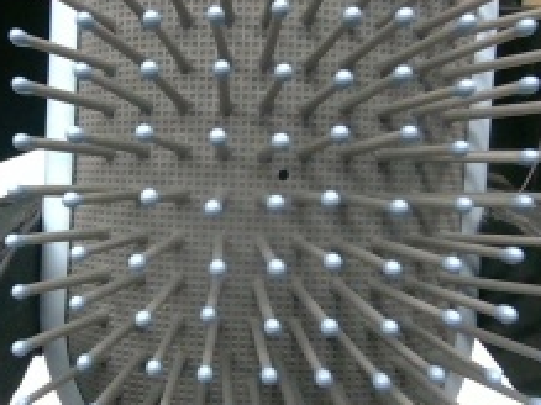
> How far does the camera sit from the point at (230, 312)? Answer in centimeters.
8.4
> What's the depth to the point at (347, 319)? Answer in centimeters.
8.7
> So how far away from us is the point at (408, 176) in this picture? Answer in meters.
0.088
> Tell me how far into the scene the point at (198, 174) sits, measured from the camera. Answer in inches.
3.2
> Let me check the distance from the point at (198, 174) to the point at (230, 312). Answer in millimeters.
22
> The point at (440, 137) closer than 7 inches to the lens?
yes
